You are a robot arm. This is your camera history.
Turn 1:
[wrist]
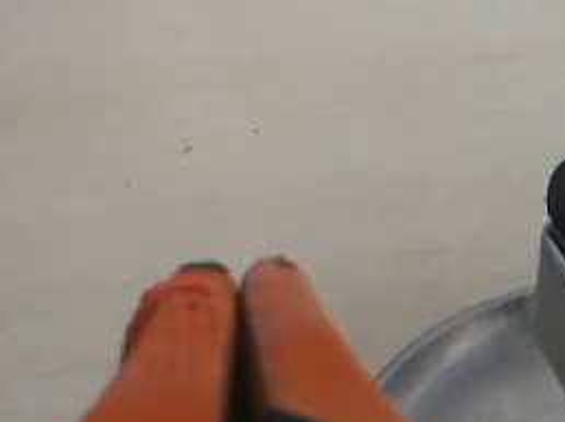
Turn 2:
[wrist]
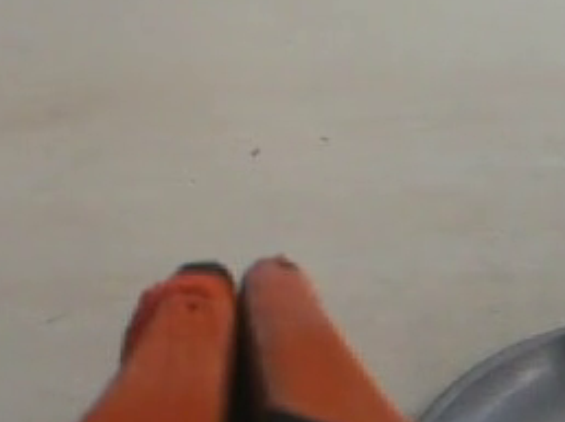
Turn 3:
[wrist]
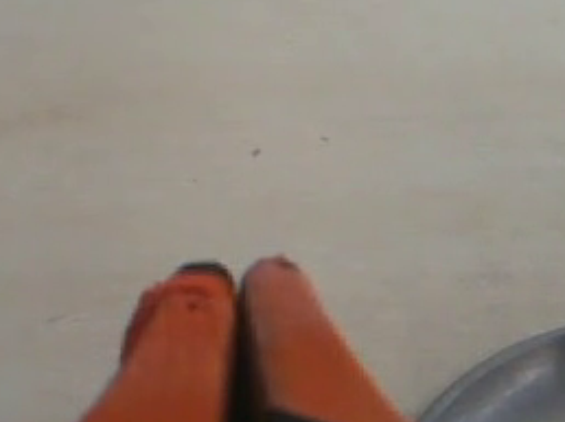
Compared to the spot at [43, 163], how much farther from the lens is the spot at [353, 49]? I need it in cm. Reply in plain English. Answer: The depth gap between the spot at [43, 163] and the farther spot at [353, 49] is 10.9 cm.
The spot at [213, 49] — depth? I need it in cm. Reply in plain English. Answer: The camera sees the spot at [213, 49] at a depth of 57.0 cm.
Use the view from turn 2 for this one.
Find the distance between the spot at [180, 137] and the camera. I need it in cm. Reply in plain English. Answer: The image puts the spot at [180, 137] at a depth of 49.8 cm.
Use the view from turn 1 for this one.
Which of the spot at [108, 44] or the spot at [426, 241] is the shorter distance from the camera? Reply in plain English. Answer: Weighing the spot at [108, 44] against the spot at [426, 241] for camera distance, the nearer is the spot at [426, 241].
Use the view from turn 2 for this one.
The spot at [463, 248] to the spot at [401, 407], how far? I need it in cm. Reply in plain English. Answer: Between the spot at [463, 248] and the spot at [401, 407], the distance is 9.4 cm.
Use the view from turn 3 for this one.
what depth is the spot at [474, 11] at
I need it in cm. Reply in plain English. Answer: From the lens, the spot at [474, 11] is about 63.1 cm away.
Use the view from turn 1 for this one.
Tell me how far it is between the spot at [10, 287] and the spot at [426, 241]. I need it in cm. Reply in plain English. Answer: The distance separating the spot at [10, 287] and the spot at [426, 241] is roughly 16.5 cm.
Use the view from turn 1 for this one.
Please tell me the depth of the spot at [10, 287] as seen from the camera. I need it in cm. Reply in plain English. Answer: The image puts the spot at [10, 287] at a depth of 41.4 cm.
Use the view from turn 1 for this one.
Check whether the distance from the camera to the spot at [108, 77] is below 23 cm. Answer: Nope.
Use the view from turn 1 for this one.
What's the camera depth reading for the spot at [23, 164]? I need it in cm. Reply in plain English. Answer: Judging by eye, the spot at [23, 164] is 47.7 cm from the camera.
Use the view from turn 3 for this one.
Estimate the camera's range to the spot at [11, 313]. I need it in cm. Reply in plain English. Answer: The camera is separated from the spot at [11, 313] by 39.7 cm.
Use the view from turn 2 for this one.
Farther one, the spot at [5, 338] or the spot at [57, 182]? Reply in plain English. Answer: Of the two, the spot at [5, 338] and the spot at [57, 182], the farther is the spot at [57, 182].
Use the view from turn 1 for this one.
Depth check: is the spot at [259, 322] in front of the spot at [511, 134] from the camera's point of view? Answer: Yep.
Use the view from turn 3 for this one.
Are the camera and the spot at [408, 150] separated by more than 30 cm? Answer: Yep.
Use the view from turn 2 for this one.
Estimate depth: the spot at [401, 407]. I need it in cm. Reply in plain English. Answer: The camera sees the spot at [401, 407] at a depth of 37.8 cm.
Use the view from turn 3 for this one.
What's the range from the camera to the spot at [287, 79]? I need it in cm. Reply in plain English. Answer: The depth of the spot at [287, 79] is 54.8 cm.
